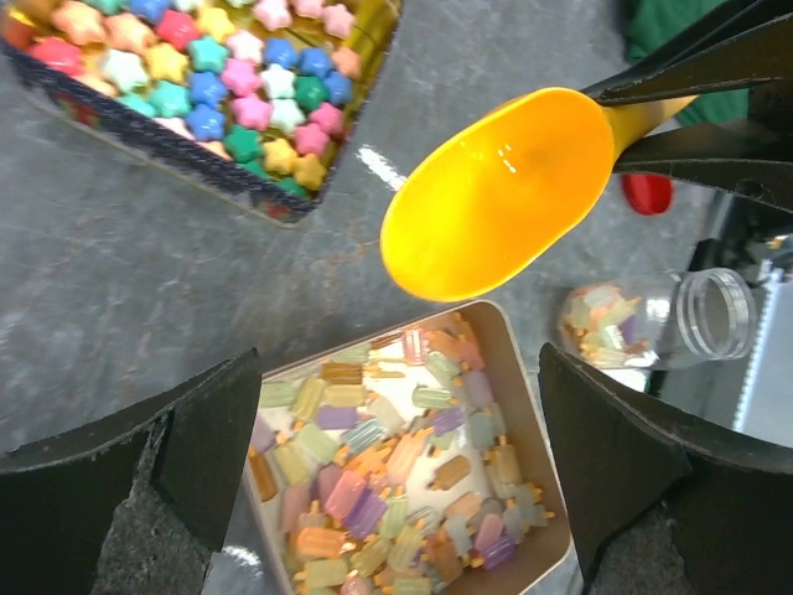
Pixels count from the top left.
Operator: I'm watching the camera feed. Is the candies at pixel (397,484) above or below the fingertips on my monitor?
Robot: below
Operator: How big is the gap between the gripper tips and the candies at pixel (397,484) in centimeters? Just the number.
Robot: 20.3
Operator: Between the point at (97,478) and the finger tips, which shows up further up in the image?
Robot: the finger tips
